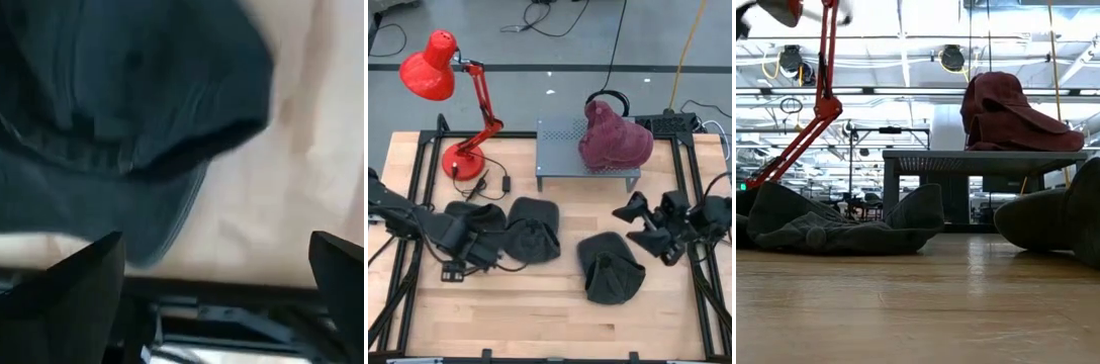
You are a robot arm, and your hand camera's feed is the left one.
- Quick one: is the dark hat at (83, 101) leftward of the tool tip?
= yes
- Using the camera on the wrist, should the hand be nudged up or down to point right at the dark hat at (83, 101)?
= up
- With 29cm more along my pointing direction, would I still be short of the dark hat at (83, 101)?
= no
